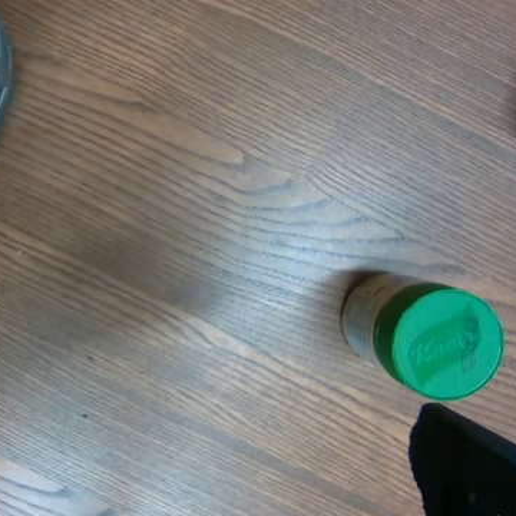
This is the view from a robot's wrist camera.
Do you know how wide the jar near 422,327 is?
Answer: 6.1 centimetres
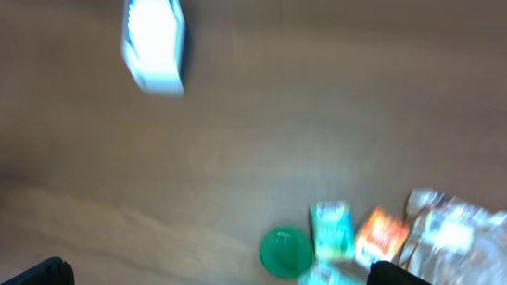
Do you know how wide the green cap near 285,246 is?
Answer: 6.2 centimetres
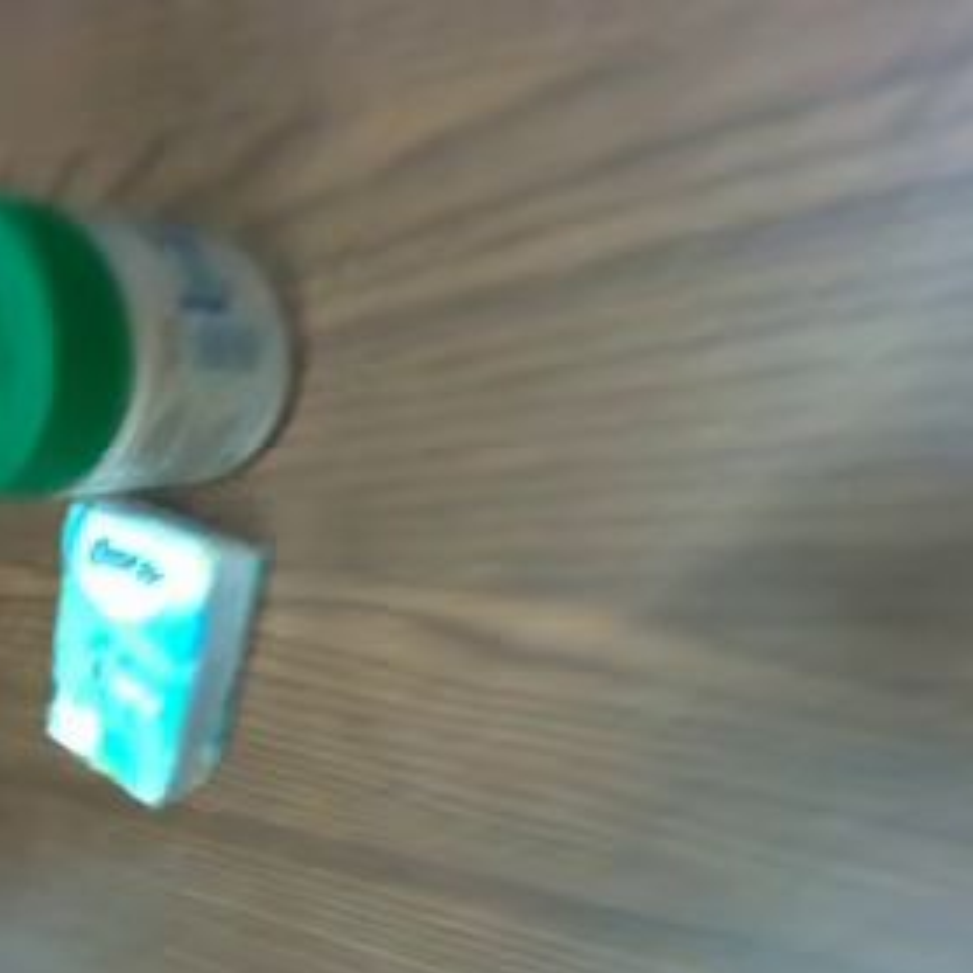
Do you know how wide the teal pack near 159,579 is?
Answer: 5.4 centimetres
